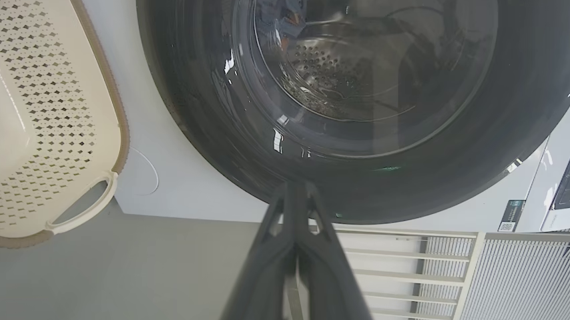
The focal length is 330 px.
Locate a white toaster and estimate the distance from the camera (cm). no white toaster visible
Give the pixel coordinates of the door. (179, 67)
